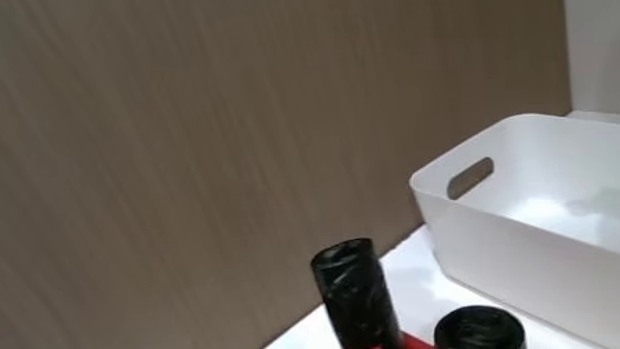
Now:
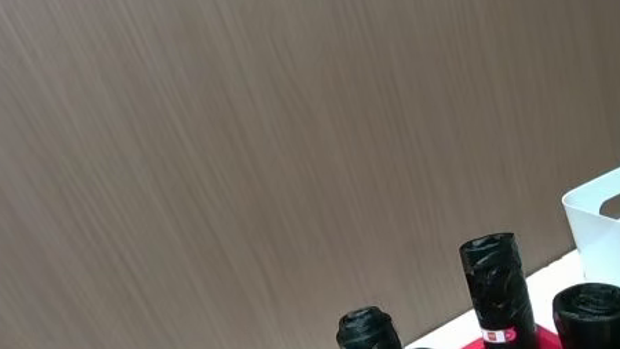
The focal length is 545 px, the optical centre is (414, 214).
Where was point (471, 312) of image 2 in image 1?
[322, 314]
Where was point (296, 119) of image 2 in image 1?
[76, 107]
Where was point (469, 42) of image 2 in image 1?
[294, 5]
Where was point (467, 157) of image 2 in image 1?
[302, 140]
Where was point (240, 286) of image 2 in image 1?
[18, 332]
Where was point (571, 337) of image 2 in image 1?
out of view
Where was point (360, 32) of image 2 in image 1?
out of view
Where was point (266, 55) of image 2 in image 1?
[17, 21]
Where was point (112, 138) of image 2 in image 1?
out of view
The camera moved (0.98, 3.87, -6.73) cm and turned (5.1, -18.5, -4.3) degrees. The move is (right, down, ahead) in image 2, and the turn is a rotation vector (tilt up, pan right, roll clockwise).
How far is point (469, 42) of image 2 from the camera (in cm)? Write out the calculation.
In image 1: (294, 5)
Lens distortion: small
Without the rotation = (294, 5) rotated by (-5.1, 18.5, 4.3) degrees = (486, 60)
Shift in y = 60 - 42 = 18 px
Pixels from centre = 60 - 214 = -154 px
Depth = (focal length * move down - pixels from centre * move ahead) / shift = (545 * 3.87 - (-154) * (-6.73)) / 18 = (2109.15 - 1036.42) / 18 = 1072.73 / 18 = 59.6 cm
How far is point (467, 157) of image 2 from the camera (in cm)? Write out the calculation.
In image 1: (302, 140)
Lens distortion: small
Without the rotation = (302, 140) rotated by (-5.1, 18.5, 4.3) degrees = (484, 188)
Shift in y = 188 - 157 = 31 px
Pixels from centre = 188 - 214 = -26 px
Depth = (focal length * move down - pixels from centre * move ahead) / shift = (545 * 3.87 - (-26) * (-6.73)) / 31 = (2109.15 - 174.98) / 31 = 1934.17 / 31 = 62.4 cm
